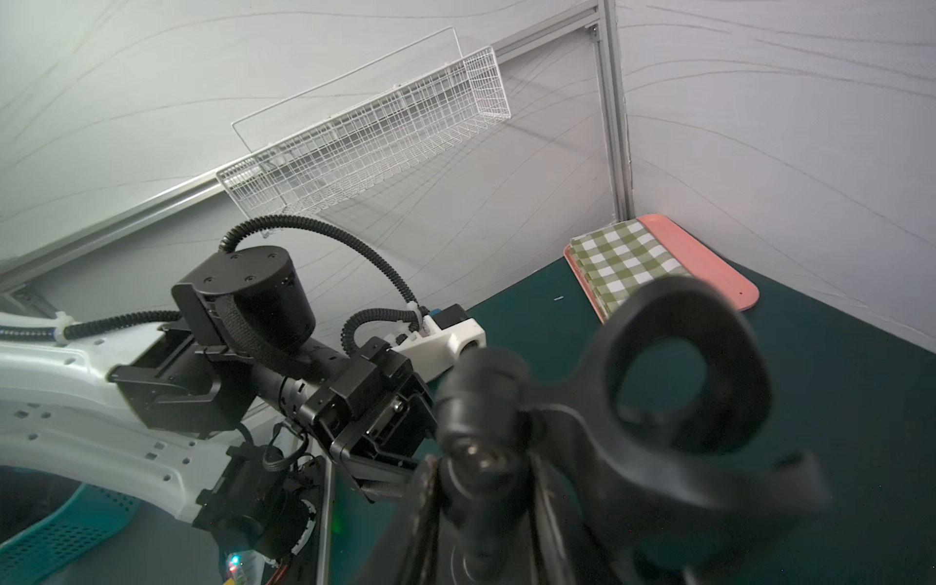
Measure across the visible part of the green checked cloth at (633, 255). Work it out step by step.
Actual size ≈ 15.7 cm
Endpoints: (586, 280), (659, 242)
Apparent size = √((659 - 586)² + (280 - 242)²) = 82 px
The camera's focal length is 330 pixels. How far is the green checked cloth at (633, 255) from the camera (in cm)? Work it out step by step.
Depth = focal length · actual size / apparent size = 330 · 15.7 / 82 = 63.2 cm
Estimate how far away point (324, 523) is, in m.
0.44
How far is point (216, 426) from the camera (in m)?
0.25
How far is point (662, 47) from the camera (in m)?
0.51
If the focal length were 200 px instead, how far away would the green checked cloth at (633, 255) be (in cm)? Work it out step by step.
Depth = focal length · actual size / apparent size = 200 · 15.7 / 82 = 38.3 cm
